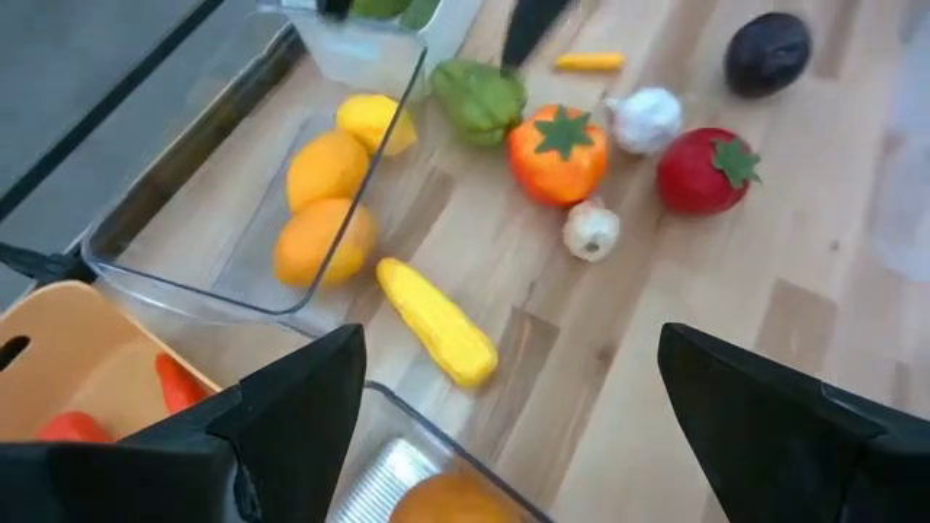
Q: What move do the gripper fingers need, in their own frame, to reach the orange fruit at (327, 169)? Reply in plain English.
A: Roughly 12.1 cm to the left, 0.2 cm up and 27.1 cm forward.
Q: In the direction the fingers point, how far is the yellow corn cob at (459, 347) ahead of the jaws? Tell me briefly.
A: Still 18.3 cm.
Q: Side offset from my fingertips to the yellow corn cob at (459, 347)? Answer in a sentence.
A: That's 1.7 cm to the left.
